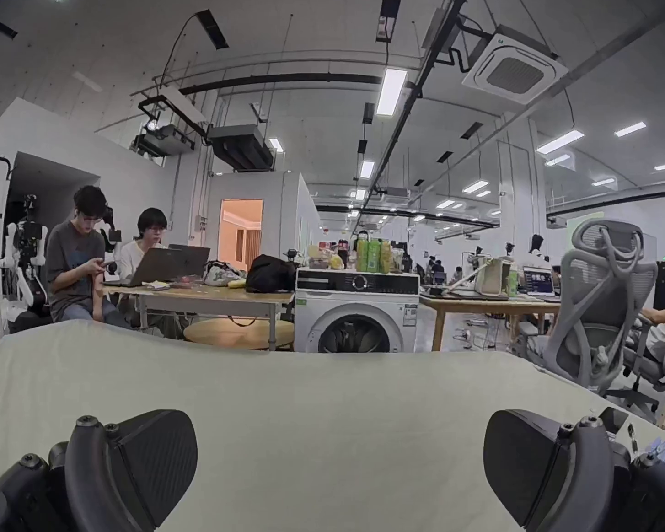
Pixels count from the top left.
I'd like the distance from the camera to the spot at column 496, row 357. About 2.7 feet.
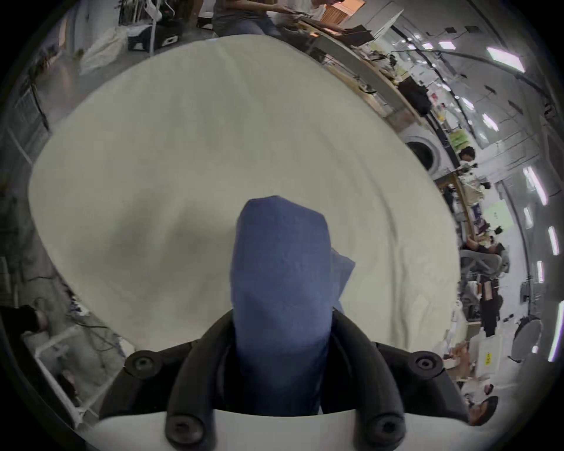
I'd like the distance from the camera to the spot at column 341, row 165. About 1.1 feet.
